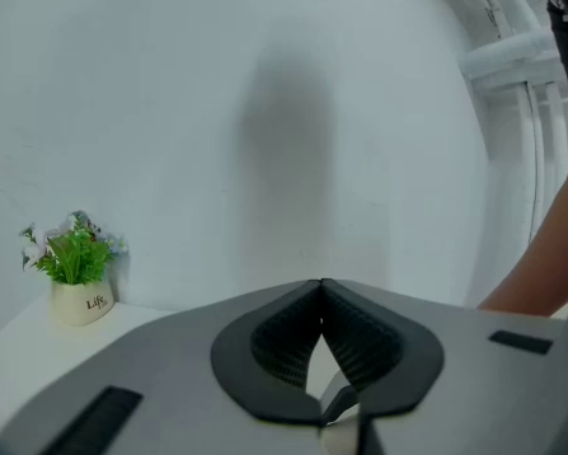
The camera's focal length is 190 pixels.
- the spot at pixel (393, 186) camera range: 53.1 centimeters
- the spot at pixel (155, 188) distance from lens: 34.3 centimeters
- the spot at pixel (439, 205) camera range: 63.9 centimeters
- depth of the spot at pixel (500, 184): 79.3 centimeters
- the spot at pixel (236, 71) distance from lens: 33.9 centimeters
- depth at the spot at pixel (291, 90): 38.2 centimeters
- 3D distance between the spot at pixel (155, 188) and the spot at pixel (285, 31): 48.1 centimeters
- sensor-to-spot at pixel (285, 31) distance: 33.9 centimeters
